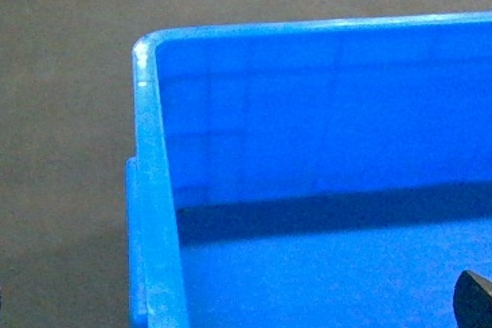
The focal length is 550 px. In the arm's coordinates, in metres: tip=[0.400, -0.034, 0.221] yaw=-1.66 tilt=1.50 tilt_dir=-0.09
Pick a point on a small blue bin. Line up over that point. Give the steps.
Small blue bin: at (325, 167)
Where the gripper would land: below the image
Gap right in the image ≈ 0.108 m
Gap up in the image ≈ 0.308 m
Image right, in the arm's axes = (cos(yaw), sin(yaw)) = (cos(-1.66), sin(-1.66)) = (-0.089, -0.996)
Image up, in the arm's axes = (-sin(yaw), cos(yaw)) = (0.996, -0.089)
Move = gap right × image right + gap up × image up = 0.108 × (-0.089, -0.996) + 0.308 × (0.996, -0.089) = (0.297, -0.135) m
Target = tip + move = (0.400, -0.034) + (0.297, -0.135) = (0.697, -0.169) m
Distance to move = √(0.297² + (-0.135)²) = 0.326 m
Lined up to begin with (within 0.02 m)? 0.326 ≥ 0.02, so no
